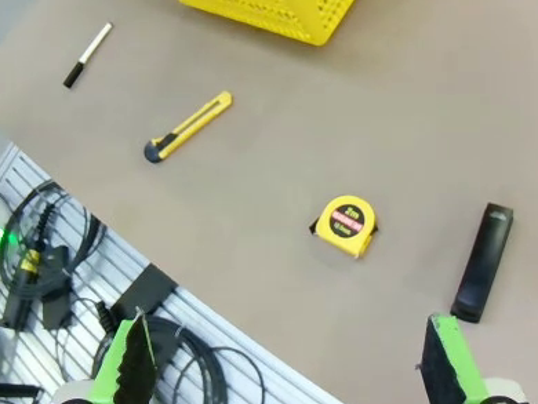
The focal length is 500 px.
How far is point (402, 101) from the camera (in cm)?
59.2
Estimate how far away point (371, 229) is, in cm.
52.3
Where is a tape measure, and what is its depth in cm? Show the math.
Location: (346, 222)
Edges: (324, 208), (371, 236)
Size in the image = sqrt((371 - 324)^2 + (236 - 208)^2) = 55 px
Actual size ≈ 6.2 cm
Depth = focal length * actual size / size in the image = 500 * 6.2 / 55 = 56.4 cm
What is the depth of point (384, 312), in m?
0.51
